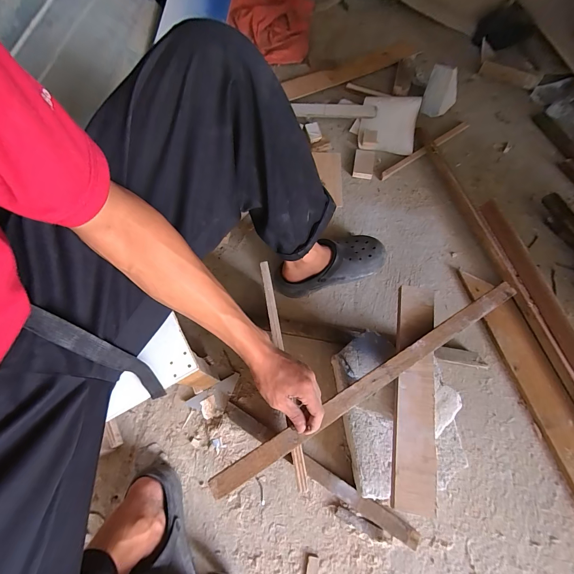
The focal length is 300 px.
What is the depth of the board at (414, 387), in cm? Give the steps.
Endpoints: (420, 288), (413, 514)
Physical size ≈ 37.5 cm
Size in the image = √((420 - 413)² + (514 - 288)²) = 226 px
Distance from the camera = focal length × physical size / size in the image = 300 × 37.5 / 226 = 49.8 cm
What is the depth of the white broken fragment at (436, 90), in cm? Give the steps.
Endpoints: (446, 65), (433, 117)
Physical size ≈ 17.1 cm
Size in the image = √((446 - 433)² + (117 - 65)²) = 54 px
Distance from the camera = focal length × physical size / size in the image = 300 × 17.1 / 54 = 95.0 cm
